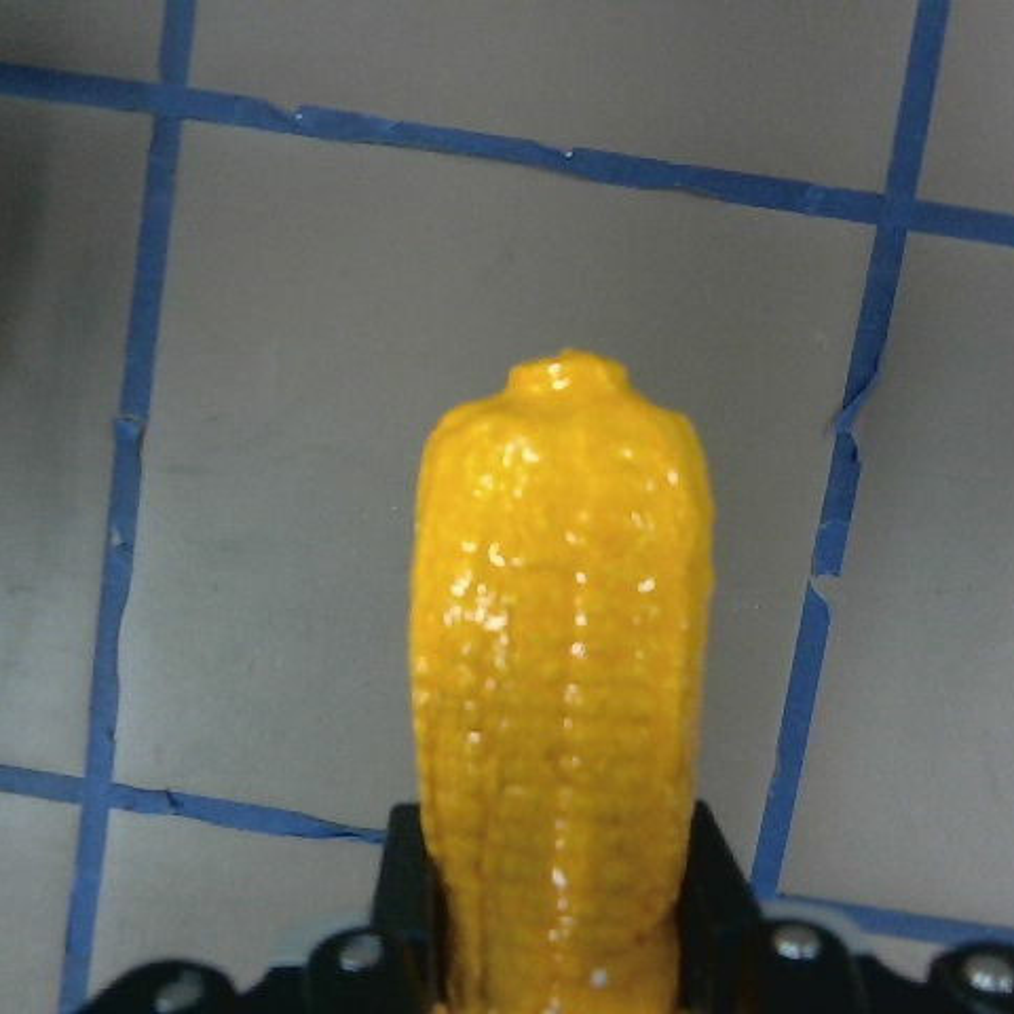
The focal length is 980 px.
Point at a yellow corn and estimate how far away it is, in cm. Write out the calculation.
Pixel: (558, 677)
Opposite edges: (410, 679), (701, 687)
Span in the image = √((701 - 410)² + (687 - 679)²) = 291 px
Real span ≈ 4.1 cm
Depth = focal length × real span / span in the image = 980 × 4.1 / 291 = 13.8 cm
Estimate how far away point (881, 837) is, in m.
0.334
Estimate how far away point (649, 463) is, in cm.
13.3
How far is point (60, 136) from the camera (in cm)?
31.5
